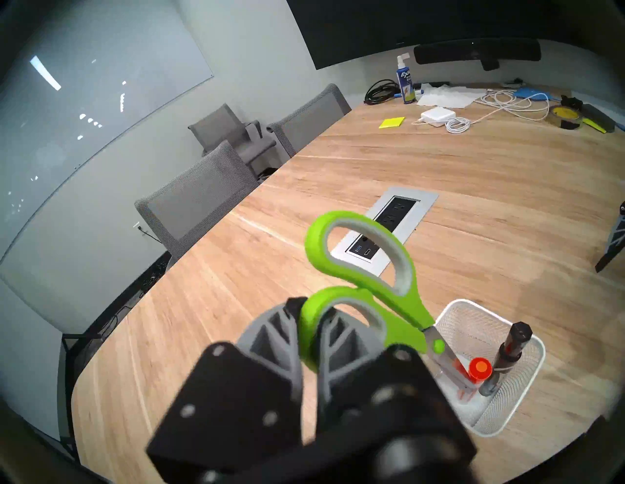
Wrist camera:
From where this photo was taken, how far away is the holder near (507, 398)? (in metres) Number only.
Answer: 0.167
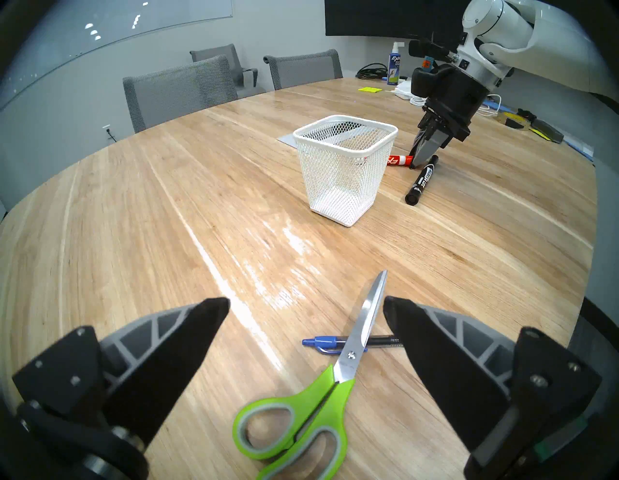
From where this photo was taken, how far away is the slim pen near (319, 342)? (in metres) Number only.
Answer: 0.193
